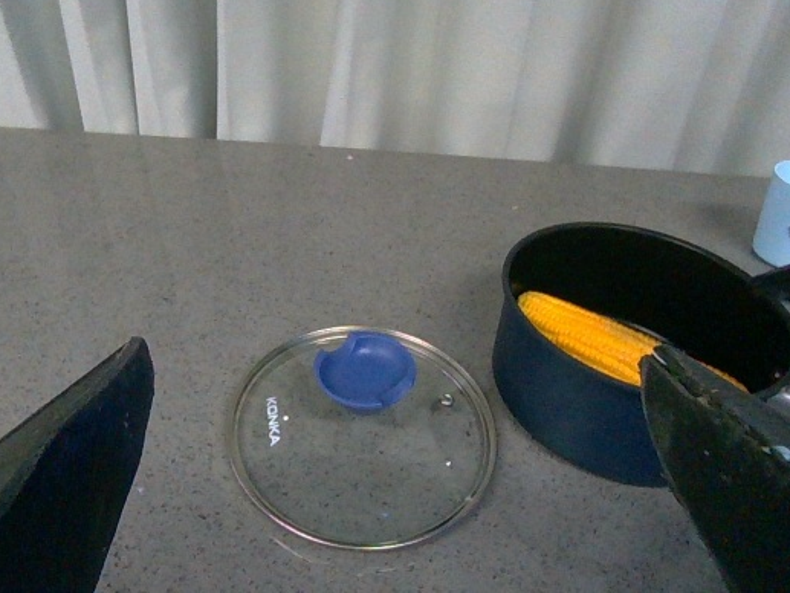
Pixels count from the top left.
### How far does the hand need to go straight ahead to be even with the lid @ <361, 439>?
187 mm

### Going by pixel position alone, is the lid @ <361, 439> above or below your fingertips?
Below

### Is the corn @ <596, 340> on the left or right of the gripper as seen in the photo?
Right

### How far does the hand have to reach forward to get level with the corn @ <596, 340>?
207 mm

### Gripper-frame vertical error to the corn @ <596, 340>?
168 mm down

